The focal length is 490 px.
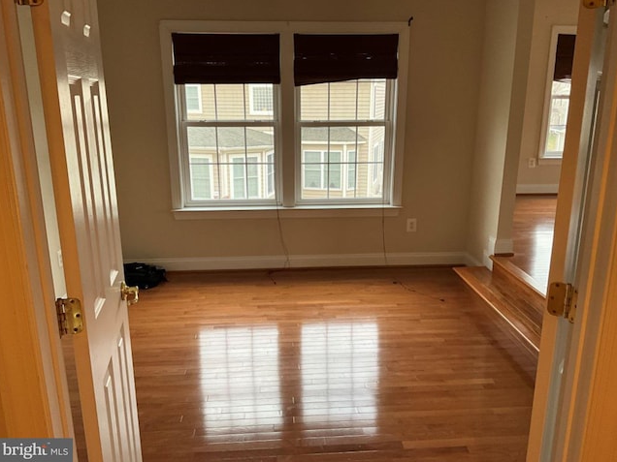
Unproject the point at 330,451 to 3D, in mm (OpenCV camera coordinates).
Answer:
(96, 971, 2159)

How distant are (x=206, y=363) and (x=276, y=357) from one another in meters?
0.42

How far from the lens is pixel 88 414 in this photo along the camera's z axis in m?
1.22

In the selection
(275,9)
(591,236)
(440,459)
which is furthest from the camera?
(275,9)

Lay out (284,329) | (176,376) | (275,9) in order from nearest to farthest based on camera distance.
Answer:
(176,376), (284,329), (275,9)

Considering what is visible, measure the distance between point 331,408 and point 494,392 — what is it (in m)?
0.88

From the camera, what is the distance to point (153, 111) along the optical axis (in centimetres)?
410

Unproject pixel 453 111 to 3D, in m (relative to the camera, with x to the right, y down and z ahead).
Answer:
(1.26, -1.04, 4.28)

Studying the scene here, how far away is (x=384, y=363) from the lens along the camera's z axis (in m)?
2.91

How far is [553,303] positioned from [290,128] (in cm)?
327

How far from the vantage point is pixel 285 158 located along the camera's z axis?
4.28m

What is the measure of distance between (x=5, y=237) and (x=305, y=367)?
2.15 metres

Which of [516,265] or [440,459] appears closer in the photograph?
[440,459]

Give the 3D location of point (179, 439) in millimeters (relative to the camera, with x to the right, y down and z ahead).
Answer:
(-588, 954, 2250)

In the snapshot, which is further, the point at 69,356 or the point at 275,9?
the point at 275,9

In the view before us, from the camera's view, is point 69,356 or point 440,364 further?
point 440,364

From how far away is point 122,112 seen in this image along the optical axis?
4086 millimetres

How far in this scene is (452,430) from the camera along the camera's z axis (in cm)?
231

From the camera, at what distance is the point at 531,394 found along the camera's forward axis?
258 centimetres

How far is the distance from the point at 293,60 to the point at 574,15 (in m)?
3.88

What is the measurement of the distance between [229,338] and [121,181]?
187 cm

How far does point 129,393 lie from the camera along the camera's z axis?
1695 millimetres

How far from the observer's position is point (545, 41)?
19.3 feet
